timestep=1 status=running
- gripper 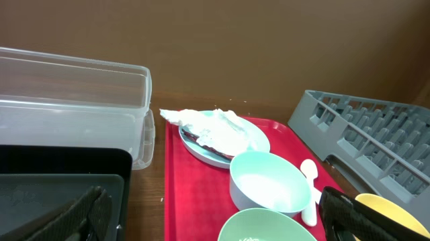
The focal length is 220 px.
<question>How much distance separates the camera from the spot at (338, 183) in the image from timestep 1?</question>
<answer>Depth: 415mm.</answer>
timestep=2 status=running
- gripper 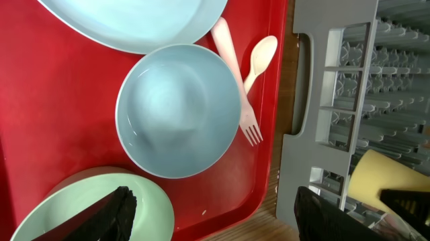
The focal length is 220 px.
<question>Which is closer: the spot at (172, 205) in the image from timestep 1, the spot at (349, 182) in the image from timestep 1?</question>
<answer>Closer: the spot at (172, 205) in the image from timestep 1</answer>
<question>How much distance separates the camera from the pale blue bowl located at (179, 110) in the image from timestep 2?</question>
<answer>Estimated at 235mm.</answer>
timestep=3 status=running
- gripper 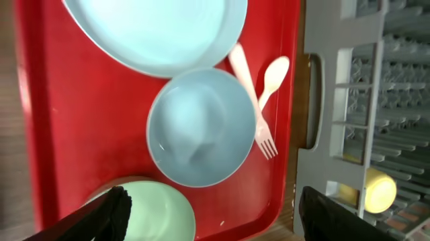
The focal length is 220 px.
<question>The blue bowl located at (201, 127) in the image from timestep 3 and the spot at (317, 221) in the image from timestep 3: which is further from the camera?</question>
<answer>The blue bowl located at (201, 127) in the image from timestep 3 is deeper.</answer>
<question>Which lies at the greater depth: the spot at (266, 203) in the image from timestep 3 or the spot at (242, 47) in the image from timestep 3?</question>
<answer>Looks like the spot at (266, 203) in the image from timestep 3.</answer>
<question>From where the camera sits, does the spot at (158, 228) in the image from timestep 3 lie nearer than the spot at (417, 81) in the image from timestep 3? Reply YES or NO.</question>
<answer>YES</answer>
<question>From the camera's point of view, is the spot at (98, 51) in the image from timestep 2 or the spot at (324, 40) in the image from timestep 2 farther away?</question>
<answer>The spot at (324, 40) in the image from timestep 2 is deeper.</answer>
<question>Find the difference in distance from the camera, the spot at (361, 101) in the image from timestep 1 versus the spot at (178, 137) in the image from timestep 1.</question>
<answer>208mm behind.</answer>
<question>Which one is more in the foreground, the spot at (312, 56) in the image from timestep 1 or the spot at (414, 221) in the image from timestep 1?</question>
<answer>I'd say the spot at (414, 221) in the image from timestep 1.</answer>
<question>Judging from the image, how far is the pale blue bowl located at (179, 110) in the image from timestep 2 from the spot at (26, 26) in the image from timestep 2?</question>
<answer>The distance is about 138mm.</answer>
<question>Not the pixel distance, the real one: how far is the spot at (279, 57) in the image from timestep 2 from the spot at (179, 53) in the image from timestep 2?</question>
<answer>My estimate is 152mm.</answer>
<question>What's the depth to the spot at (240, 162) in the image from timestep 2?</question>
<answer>It's 304mm away.</answer>
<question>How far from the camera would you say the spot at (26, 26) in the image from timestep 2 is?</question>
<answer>Somewhere near 157mm.</answer>
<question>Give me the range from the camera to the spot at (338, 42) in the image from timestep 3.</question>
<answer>289mm or so.</answer>
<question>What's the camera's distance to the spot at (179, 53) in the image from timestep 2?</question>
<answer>Roughly 193mm.</answer>
